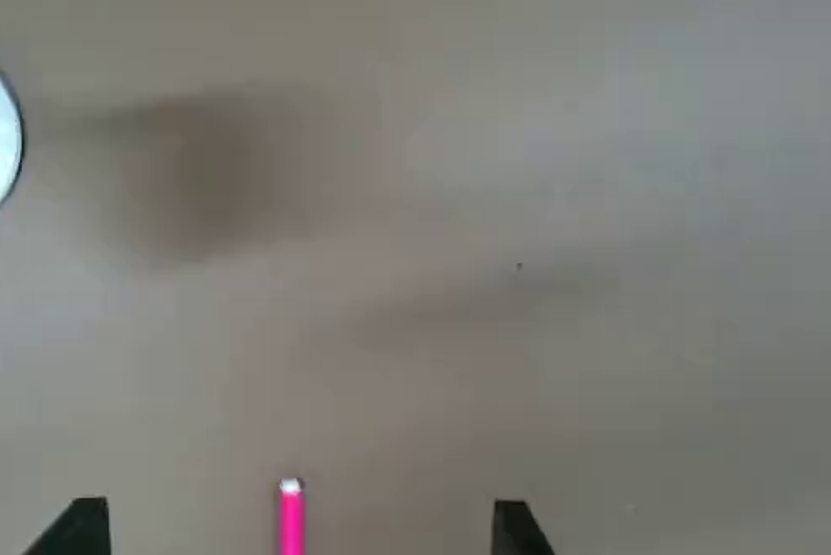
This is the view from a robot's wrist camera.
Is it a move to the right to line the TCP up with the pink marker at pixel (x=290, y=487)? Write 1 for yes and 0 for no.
0

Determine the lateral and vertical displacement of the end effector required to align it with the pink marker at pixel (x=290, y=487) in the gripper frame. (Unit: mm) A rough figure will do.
34 millimeters left, 133 millimeters down

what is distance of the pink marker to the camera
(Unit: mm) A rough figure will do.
approximately 491 millimeters

